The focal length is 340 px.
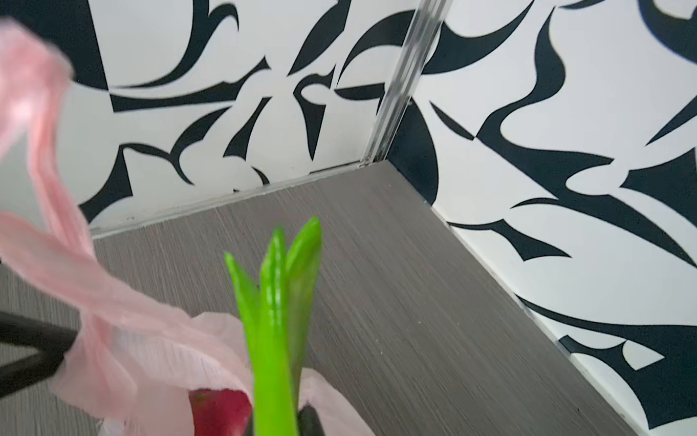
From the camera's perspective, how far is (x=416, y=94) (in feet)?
2.128

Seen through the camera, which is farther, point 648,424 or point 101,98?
point 648,424

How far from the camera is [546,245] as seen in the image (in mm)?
539

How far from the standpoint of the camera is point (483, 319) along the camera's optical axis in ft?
1.663

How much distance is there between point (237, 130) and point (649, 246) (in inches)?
20.92

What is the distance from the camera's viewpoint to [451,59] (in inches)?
22.99

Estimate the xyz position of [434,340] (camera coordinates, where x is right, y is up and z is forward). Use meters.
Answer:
(0.103, -0.147, 0.463)

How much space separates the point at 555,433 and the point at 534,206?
26.5cm

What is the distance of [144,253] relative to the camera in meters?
0.414

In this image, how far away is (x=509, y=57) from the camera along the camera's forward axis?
51.9 centimetres

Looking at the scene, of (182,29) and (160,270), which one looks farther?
(160,270)

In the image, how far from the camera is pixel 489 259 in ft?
1.981

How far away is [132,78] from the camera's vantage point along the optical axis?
1.235 feet

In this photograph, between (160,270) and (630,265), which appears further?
(630,265)

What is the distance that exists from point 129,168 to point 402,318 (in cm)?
42.9

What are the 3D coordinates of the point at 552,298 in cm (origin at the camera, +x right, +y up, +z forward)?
(27.9, -10.8, 54.6)

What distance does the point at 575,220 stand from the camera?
1.660 feet

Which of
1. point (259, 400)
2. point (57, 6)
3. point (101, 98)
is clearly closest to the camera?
point (259, 400)

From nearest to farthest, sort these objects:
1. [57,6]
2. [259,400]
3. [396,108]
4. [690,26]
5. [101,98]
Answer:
[259,400] → [57,6] → [101,98] → [690,26] → [396,108]

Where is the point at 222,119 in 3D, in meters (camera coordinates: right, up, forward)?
(-0.190, 0.137, 0.490)

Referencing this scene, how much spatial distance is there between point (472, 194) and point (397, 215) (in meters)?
0.123

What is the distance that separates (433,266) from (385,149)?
0.269m

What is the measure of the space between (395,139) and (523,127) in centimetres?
23.4
